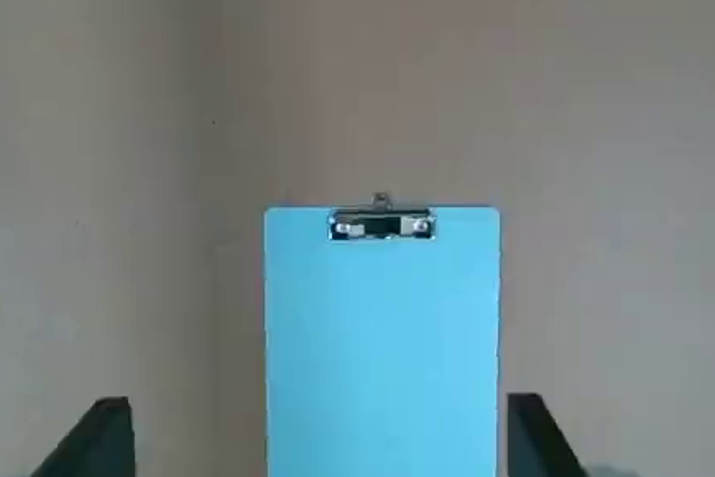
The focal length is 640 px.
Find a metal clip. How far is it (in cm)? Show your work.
Position in the image: (382, 221)
Endpoints: (332, 216), (434, 216)
Apparent size = 434 - 332 = 102 px
Real size ≈ 9.5 cm
Distance from the camera = focal length * real size / apparent size = 640 * 9.5 / 102 = 59.6 cm
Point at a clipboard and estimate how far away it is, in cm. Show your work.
Position in the image: (382, 291)
Endpoints: (267, 359), (497, 359)
Apparent size = 497 - 267 = 230 px
Real size ≈ 22.0 cm
Distance from the camera = focal length * real size / apparent size = 640 * 22.0 / 230 = 61.2 cm
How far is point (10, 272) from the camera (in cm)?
59.1
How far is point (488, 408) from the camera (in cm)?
61.2
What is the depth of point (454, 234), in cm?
60.3
